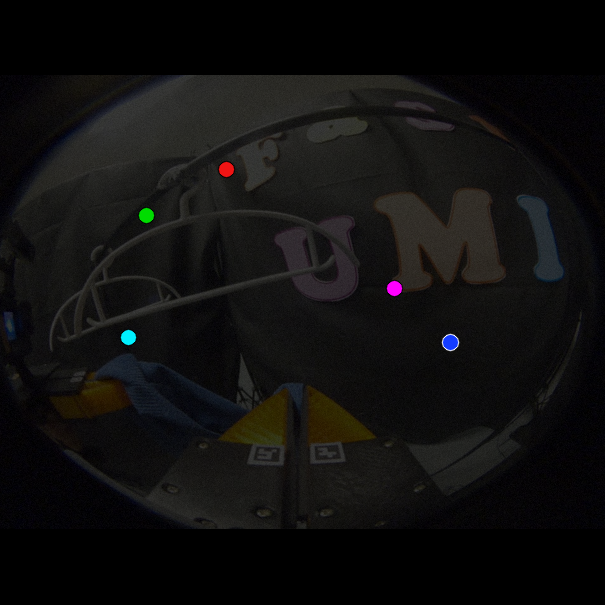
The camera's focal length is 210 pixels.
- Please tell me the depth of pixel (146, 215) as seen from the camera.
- 0.590 m.
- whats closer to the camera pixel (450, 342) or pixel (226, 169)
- Pixel (450, 342).
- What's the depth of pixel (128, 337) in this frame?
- 0.522 m.
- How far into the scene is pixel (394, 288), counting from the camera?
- 0.515 m.
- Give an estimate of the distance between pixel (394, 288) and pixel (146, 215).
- 1.005 m.
